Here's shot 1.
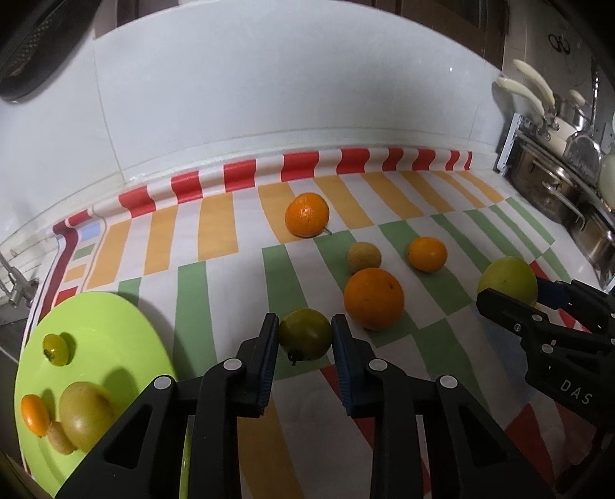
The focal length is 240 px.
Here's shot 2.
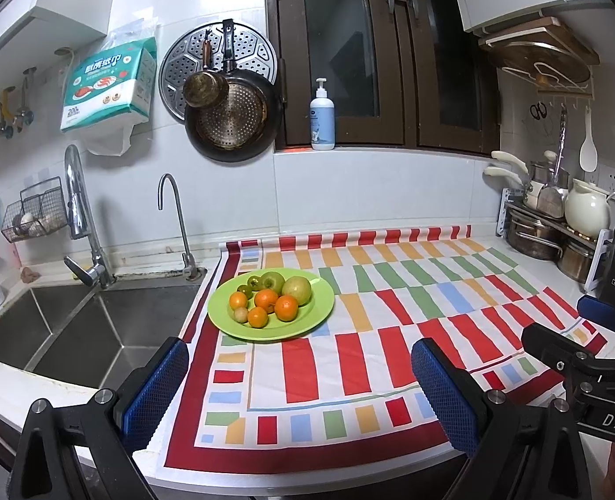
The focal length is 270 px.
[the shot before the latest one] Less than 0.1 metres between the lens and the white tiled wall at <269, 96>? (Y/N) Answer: N
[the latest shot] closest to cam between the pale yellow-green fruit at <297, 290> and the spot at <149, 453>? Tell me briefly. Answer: It looks like the spot at <149, 453> is nearer.
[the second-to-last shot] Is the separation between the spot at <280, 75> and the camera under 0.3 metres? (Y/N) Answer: Y
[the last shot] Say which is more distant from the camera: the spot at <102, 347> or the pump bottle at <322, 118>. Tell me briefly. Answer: I think the pump bottle at <322, 118>.
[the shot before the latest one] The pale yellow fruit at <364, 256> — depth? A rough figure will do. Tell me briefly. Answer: About 0.18 metres from the camera.
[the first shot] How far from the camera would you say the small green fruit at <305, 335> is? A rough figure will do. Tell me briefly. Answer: Looks like 0.11 metres.
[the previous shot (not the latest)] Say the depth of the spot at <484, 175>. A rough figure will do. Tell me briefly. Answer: 0.37 metres.
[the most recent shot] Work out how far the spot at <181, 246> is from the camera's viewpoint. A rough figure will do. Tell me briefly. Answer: Its depth is about 0.67 metres.
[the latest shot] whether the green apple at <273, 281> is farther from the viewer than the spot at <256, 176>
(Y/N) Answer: N
